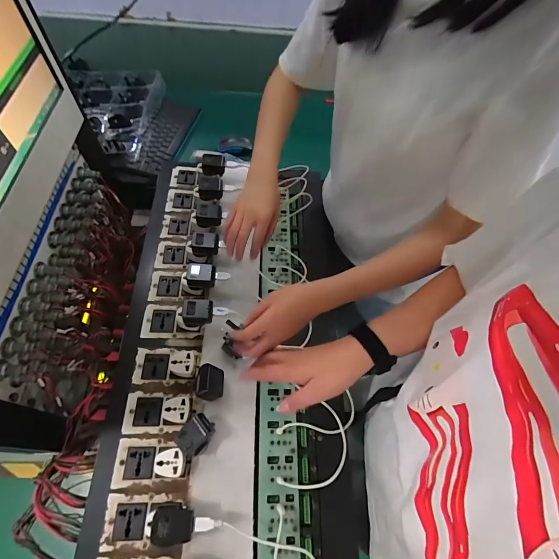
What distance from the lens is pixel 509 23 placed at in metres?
0.30

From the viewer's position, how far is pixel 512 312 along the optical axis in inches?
9.41

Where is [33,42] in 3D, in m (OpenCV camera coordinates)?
(-0.358, -0.345, 0.476)

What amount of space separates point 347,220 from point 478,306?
39.3 cm

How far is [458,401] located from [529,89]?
296mm

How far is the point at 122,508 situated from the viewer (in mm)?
453

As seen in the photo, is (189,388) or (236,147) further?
(236,147)

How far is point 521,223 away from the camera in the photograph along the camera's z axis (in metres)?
0.28

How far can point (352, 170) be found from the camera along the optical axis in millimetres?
488

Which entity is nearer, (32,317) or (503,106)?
(503,106)

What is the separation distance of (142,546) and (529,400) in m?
0.50

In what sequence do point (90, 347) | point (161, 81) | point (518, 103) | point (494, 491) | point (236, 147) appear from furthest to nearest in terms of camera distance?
point (161, 81)
point (236, 147)
point (90, 347)
point (518, 103)
point (494, 491)

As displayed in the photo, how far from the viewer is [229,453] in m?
0.50

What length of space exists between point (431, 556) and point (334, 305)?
26.7cm

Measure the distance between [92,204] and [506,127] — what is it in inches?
27.84

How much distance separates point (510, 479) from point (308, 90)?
0.61 m

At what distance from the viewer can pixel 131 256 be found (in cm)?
73.2

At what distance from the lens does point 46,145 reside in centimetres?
60.5

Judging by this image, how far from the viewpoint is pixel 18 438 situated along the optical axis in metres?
0.48

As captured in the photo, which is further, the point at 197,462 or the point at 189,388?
the point at 189,388

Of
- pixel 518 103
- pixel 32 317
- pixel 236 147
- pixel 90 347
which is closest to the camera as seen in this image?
pixel 518 103

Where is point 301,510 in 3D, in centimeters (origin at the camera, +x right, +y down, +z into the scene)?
(3.3, 34.2, 48.5)

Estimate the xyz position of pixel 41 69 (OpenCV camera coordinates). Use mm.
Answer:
(-368, -324, 505)
